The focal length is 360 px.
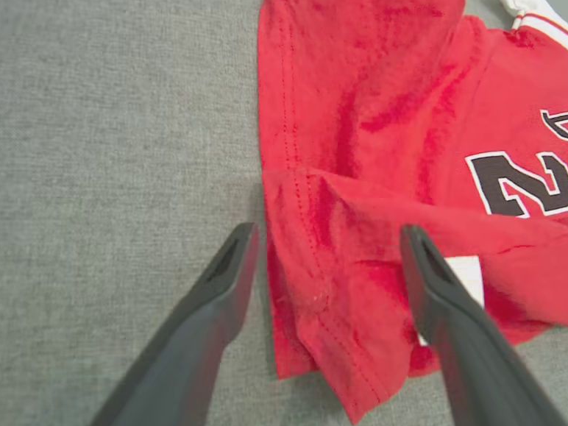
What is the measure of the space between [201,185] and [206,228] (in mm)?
19

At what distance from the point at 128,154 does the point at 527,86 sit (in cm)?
26.0

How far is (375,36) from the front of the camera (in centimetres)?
18.8

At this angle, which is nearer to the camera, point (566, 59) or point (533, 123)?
point (533, 123)

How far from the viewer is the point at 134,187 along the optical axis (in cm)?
14.7

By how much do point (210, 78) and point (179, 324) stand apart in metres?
0.136

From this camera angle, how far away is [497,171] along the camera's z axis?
205 millimetres

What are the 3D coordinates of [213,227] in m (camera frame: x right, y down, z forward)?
(-0.028, 0.006, 0.150)

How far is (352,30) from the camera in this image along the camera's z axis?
19.0 cm

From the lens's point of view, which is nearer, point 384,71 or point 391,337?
point 391,337

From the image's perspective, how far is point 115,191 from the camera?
0.475 ft

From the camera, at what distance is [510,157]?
0.691 feet

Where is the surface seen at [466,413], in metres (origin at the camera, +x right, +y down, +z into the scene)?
(0.034, 0.037, 0.063)

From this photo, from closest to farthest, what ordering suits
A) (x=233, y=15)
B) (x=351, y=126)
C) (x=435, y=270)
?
(x=435, y=270) < (x=351, y=126) < (x=233, y=15)

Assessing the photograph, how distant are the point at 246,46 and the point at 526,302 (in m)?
0.189

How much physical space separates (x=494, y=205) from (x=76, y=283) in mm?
205

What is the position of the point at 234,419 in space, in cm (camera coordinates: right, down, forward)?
(-1.8, 7.4, 12.9)

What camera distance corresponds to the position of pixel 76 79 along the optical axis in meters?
0.158

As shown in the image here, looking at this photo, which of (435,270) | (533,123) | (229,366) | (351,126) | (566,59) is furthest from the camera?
(566,59)

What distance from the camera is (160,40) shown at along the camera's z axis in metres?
0.178

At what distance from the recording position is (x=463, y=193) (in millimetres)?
191

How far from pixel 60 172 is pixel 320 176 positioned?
100 mm

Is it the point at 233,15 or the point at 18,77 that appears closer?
the point at 18,77
